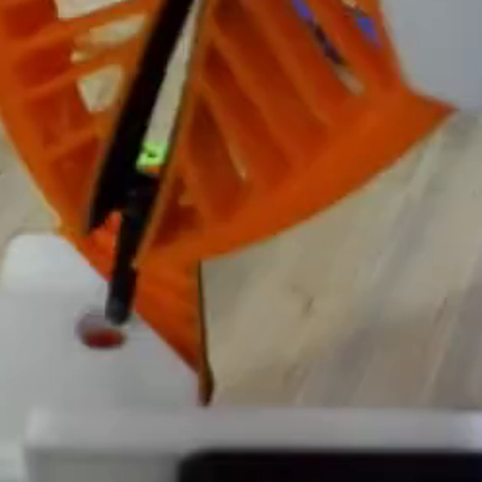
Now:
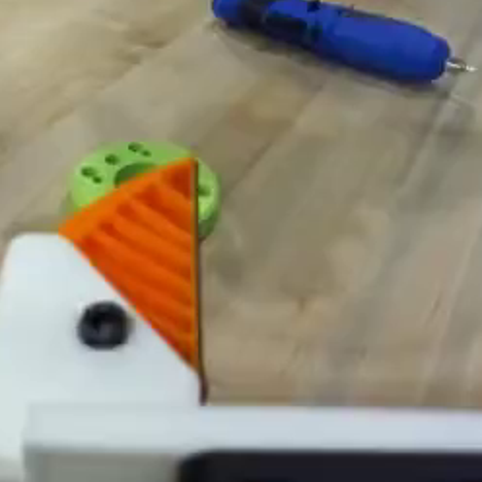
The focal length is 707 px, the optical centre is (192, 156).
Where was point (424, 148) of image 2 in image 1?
[430, 147]
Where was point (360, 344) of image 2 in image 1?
[367, 344]
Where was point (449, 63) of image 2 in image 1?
hidden
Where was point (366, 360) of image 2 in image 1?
[373, 360]
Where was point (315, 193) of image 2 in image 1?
hidden
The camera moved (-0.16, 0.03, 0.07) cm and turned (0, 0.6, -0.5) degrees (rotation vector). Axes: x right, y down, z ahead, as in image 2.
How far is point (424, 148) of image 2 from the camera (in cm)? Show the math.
Match in image 1: (430, 147)
Lens distortion: small
Corrected for the turn = (430, 147) rotated by (0, -0.6, 0.5) degrees = (422, 149)
Parallax in x = 422 − 424 = -2 px, too small to triangulate
Depth by eye ≈ 51.0 cm
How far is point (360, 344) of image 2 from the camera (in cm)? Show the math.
Match in image 1: (367, 344)
Lens distortion: small
Corrected for the turn = (367, 344) rotated by (0, -0.6, 0.5) degrees = (358, 345)
Parallax in x = 358 − 360 = -2 px, too small to triangulate
Depth by eye ≈ 36.1 cm
